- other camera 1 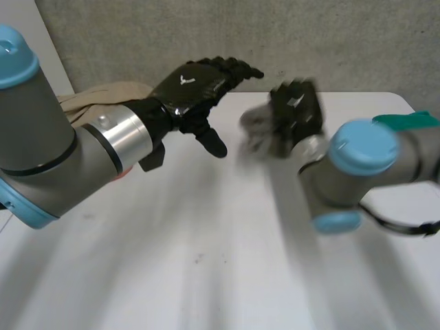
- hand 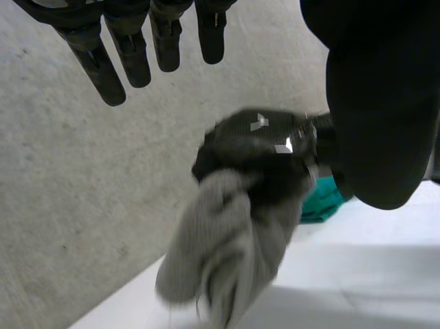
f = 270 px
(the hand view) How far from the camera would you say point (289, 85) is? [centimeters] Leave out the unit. 157.9
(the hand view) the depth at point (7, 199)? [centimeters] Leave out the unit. 51.1
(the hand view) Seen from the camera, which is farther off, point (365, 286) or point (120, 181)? point (120, 181)
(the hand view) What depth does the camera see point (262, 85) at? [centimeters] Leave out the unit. 133.7
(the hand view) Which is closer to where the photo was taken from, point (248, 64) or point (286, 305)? point (286, 305)
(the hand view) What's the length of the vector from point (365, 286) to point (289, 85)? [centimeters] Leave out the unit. 138.5
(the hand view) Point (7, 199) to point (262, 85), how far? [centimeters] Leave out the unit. 113.3
